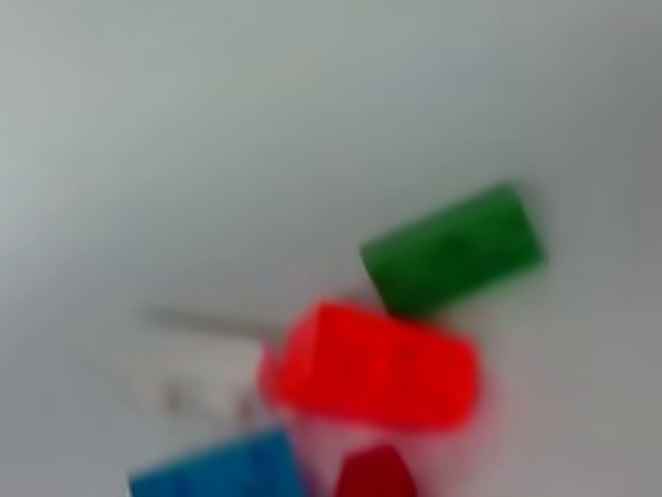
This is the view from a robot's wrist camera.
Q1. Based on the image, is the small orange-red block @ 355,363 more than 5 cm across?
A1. no

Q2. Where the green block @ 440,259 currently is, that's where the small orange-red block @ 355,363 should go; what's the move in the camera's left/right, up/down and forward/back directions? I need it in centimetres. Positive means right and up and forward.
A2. 1.8, 1.9, 1.3

